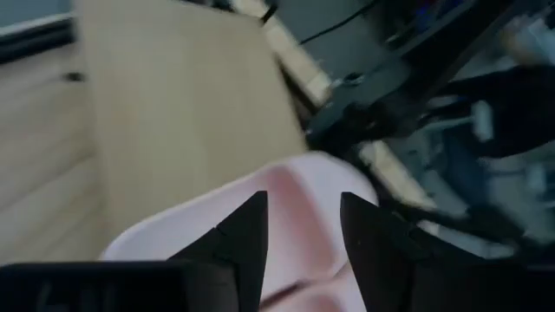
**How much distance separates the camera from the spot at (332,38) (meters)? Number only.**
2.385

**What's the range from the camera to the spot at (462,64) (meters)? Number only.**
0.370

**Say the depth of the spot at (503,24). Report lengths in meters. Number only.**
0.340

